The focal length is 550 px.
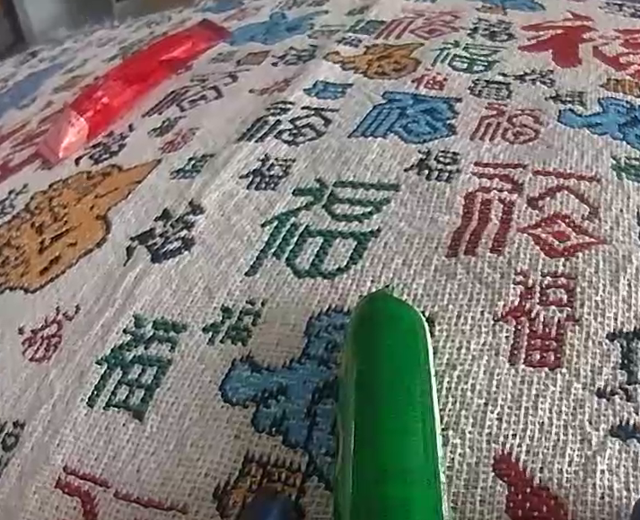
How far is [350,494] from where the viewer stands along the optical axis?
100 mm

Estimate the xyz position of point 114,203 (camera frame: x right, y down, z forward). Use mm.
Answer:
(-96, -28, 245)

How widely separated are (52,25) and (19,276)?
4.207 m

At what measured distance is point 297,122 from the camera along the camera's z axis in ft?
0.860

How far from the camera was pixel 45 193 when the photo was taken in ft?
0.908

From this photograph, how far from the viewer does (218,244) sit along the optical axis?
0.202 metres

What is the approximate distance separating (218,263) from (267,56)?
0.205 meters

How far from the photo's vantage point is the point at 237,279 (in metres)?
0.185

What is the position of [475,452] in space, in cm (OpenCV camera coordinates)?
(3.6, 4.5, 12.2)

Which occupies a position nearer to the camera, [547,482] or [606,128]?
[547,482]

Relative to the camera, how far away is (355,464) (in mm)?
104

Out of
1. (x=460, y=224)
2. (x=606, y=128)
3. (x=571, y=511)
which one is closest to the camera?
(x=571, y=511)

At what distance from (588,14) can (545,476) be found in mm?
356

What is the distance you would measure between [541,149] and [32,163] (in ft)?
0.954

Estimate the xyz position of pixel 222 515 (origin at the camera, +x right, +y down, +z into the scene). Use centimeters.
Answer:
(-2.6, 5.9, 12.2)

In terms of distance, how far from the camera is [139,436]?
147 millimetres

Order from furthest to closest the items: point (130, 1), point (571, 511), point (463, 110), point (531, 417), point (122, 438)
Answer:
point (130, 1) → point (463, 110) → point (122, 438) → point (531, 417) → point (571, 511)

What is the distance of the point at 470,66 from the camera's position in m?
0.283

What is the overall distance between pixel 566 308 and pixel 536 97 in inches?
5.61

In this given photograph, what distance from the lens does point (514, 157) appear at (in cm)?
21.0

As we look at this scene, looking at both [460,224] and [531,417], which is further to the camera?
[460,224]

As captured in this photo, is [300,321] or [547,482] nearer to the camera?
[547,482]
